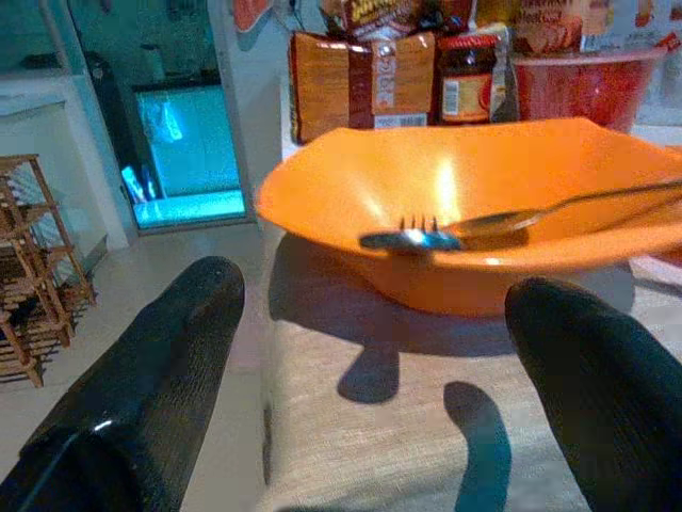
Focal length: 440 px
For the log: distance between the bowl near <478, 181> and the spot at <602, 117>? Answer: 8.9 in
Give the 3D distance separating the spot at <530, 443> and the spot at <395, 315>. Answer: 2.9 in
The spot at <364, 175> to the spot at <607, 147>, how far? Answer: 4.9 in
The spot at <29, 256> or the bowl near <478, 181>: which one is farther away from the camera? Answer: the spot at <29, 256>
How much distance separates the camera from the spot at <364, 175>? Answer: 9.6 in
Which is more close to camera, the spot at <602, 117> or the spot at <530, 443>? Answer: the spot at <530, 443>
